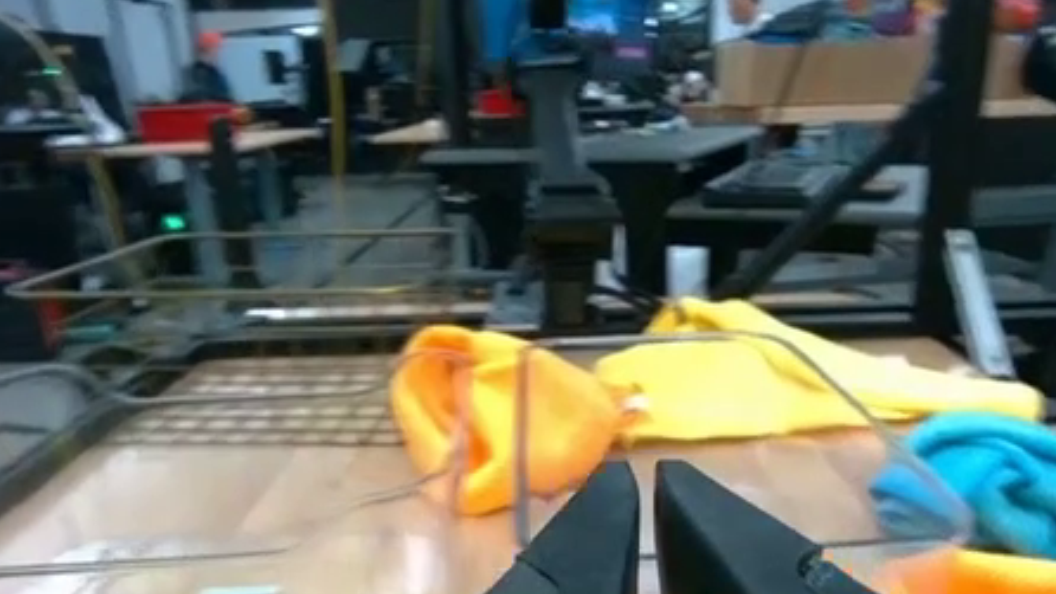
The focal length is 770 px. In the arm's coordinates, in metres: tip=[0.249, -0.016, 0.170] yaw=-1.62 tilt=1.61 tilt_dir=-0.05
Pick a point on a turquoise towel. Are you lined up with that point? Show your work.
Turquoise towel: pixel (1033, 483)
Spot straight below the gripper: below the picture
Offset right in the picture ≈ 0.231 m
Offset up in the picture ≈ 0.277 m
Picture right, in the arm's axes = (cos(yaw), sin(yaw)) = (cos(-1.62), sin(-1.62)) = (-0.049, -0.999)
Picture up, in the arm's axes = (-sin(yaw), cos(yaw)) = (0.999, -0.049)
Move = offset right * picture right + offset up * picture up = 0.231 * (-0.049, -0.999) + 0.277 * (0.999, -0.049) = (0.265, -0.244) m
Goal = tip + move = (0.249, -0.016) + (0.265, -0.244) = (0.514, -0.260) m
Distance to move = sqrt(0.265^2 + (-0.244)^2) = 0.360 m
Lined up (within 0.02 m)? 0.360 >= 0.02, so no
